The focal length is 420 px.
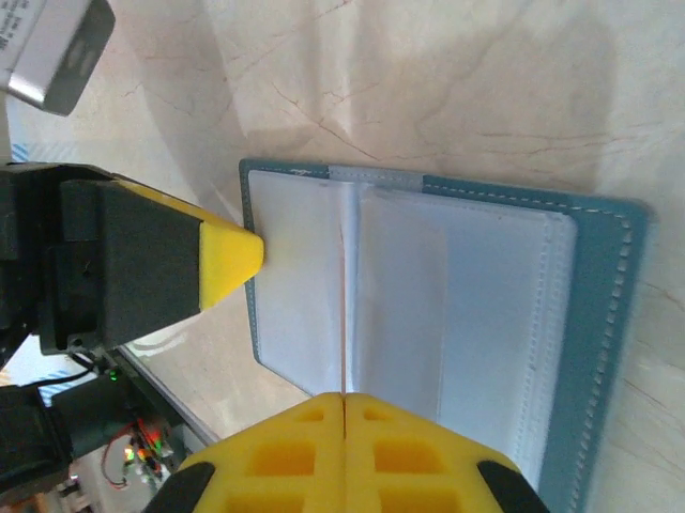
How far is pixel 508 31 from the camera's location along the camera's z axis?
0.333 feet

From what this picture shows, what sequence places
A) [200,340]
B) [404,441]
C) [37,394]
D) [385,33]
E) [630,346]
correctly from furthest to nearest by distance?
1. [37,394]
2. [200,340]
3. [385,33]
4. [630,346]
5. [404,441]

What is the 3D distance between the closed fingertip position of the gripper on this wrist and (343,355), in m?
0.079

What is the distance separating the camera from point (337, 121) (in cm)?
14.8

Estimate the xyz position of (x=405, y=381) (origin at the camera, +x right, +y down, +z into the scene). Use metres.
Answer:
(0.024, 0.044, 0.150)

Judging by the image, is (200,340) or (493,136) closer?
(493,136)

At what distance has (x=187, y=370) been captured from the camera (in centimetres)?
30.6

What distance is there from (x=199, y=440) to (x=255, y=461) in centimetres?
29.9

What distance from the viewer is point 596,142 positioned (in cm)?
9.4

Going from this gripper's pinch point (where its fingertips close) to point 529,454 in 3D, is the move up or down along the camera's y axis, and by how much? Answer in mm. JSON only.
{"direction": "down", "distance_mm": 23}

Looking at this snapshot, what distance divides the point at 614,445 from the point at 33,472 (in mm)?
391

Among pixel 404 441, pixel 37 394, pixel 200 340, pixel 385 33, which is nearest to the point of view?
pixel 404 441

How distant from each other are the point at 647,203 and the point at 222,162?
0.174m

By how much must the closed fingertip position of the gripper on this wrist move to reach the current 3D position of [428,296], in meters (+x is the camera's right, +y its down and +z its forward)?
(0.028, -0.023, 0.042)

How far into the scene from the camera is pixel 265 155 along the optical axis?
18.1 cm

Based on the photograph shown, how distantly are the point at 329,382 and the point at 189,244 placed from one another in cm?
8.3

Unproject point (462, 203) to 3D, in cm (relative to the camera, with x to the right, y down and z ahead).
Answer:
(3.6, -1.5, 11.9)

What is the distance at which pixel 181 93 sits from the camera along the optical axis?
0.219 meters

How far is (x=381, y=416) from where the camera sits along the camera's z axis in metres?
0.079

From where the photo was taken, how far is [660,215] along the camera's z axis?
0.293 feet

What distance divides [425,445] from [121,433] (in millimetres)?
409

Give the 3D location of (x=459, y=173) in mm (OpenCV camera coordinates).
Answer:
(35, -24, 120)

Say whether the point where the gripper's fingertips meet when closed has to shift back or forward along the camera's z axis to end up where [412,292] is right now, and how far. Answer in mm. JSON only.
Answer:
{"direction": "forward", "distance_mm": 46}

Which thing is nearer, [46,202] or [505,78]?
[505,78]

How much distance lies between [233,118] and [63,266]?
95mm

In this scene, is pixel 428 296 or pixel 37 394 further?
pixel 37 394

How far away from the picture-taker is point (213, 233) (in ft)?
0.515
